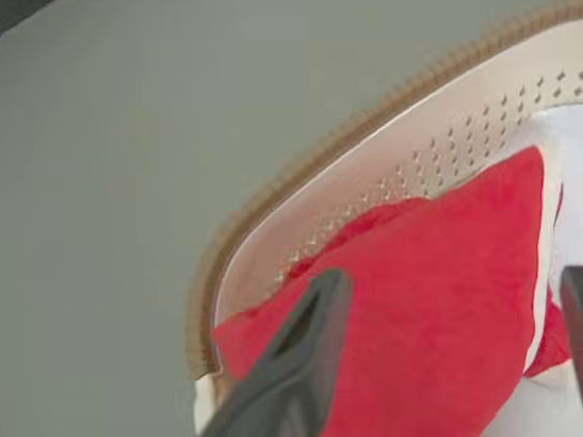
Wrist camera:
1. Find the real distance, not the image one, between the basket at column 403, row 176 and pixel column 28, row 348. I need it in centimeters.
32.8 centimeters.
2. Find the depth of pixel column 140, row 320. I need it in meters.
0.438 meters.
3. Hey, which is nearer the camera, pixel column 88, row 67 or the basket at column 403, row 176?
The basket at column 403, row 176.
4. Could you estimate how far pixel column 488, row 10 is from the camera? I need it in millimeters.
431 millimeters.
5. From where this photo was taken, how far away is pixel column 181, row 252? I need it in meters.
0.445 meters.
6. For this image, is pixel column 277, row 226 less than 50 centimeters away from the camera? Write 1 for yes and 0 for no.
1
